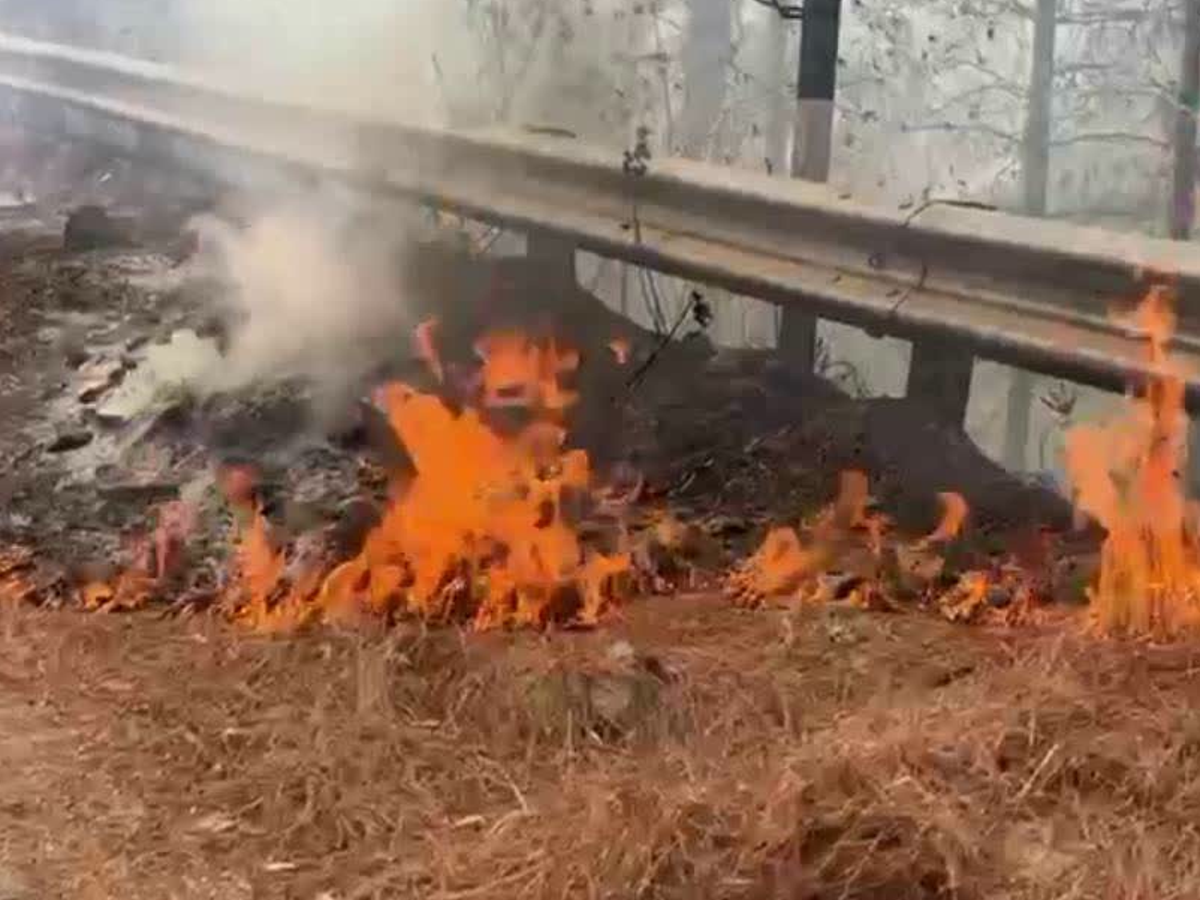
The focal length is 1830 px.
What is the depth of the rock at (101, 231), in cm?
737.9
